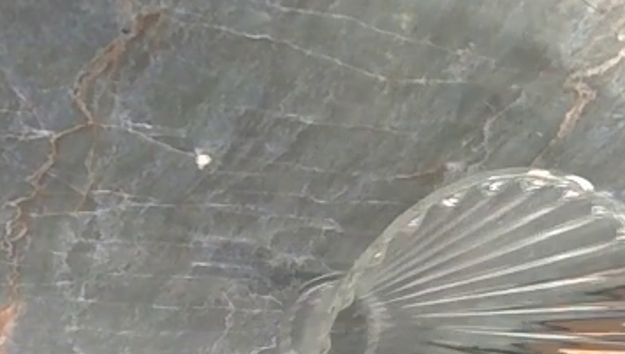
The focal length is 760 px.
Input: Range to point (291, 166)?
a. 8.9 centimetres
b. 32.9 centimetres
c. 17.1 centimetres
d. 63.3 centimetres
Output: c
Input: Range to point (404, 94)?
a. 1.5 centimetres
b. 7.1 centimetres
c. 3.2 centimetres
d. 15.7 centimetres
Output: d
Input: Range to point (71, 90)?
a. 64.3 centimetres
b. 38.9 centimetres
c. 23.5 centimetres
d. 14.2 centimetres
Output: d
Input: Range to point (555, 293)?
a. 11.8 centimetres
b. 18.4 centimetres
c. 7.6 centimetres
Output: b
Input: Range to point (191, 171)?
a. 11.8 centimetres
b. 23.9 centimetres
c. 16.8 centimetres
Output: c
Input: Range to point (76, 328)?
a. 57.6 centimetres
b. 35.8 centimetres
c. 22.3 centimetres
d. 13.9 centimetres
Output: c
